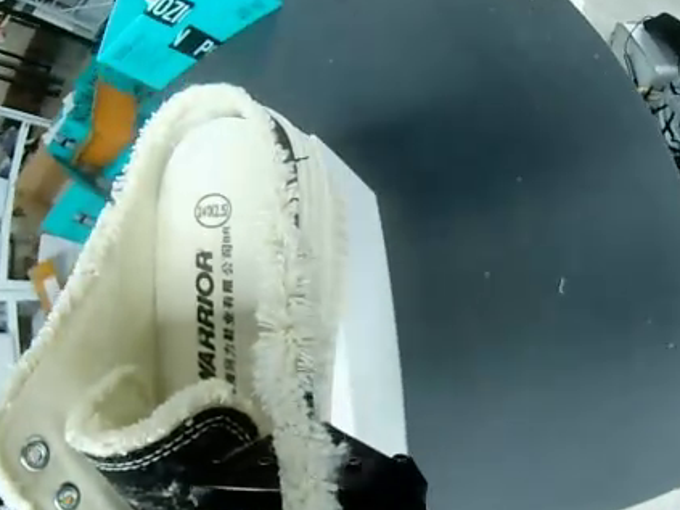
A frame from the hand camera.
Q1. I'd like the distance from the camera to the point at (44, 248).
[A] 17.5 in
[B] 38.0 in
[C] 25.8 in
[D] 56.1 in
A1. D

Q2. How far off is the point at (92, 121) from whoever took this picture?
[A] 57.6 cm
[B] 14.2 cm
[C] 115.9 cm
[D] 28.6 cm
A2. C

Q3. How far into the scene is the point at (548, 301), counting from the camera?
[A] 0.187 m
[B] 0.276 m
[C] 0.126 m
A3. B

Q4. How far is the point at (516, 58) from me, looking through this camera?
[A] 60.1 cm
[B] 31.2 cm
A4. B

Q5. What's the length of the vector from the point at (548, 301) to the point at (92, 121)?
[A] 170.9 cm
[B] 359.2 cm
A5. A

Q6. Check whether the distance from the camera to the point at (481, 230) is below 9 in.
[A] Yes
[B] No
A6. B

